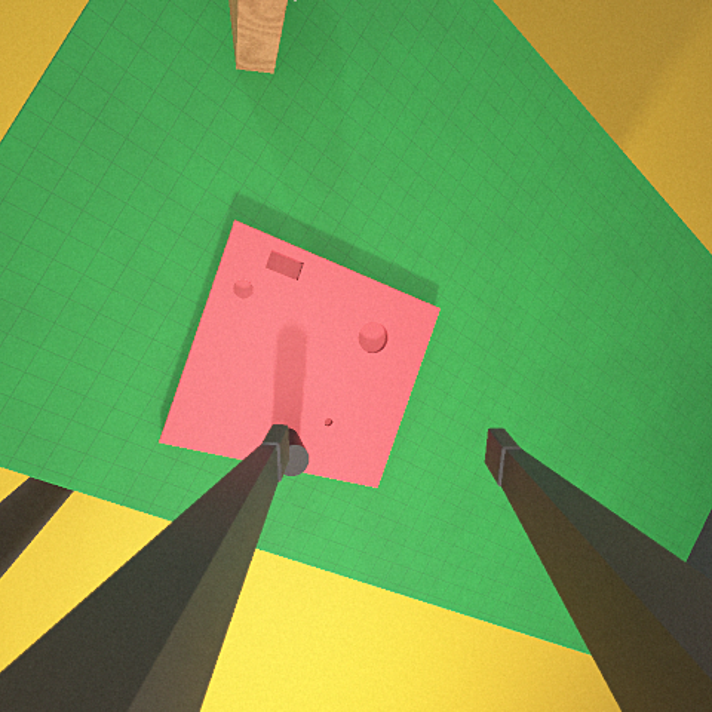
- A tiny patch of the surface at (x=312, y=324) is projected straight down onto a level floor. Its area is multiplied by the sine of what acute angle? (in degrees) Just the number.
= 90
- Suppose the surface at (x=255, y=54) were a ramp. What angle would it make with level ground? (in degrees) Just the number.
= 90
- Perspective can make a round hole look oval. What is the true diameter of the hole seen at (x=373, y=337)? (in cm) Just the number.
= 3.0
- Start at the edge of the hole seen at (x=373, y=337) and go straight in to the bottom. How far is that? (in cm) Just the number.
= 0.6
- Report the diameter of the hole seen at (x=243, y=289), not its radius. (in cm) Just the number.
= 1.6
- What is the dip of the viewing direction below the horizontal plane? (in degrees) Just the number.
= 70
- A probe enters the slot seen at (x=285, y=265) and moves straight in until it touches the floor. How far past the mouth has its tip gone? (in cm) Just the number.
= 0.9
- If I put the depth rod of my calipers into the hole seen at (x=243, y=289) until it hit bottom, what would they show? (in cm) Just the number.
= 0.4
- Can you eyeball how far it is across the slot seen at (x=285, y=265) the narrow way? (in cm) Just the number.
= 1.6
